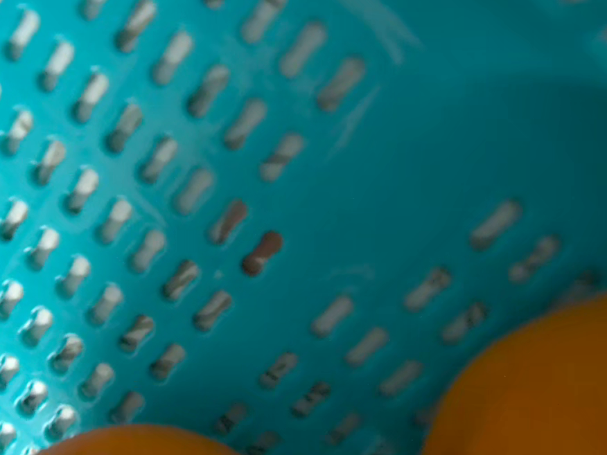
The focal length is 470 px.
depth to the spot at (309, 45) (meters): 0.09
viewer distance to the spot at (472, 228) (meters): 0.09
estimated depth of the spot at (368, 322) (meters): 0.10
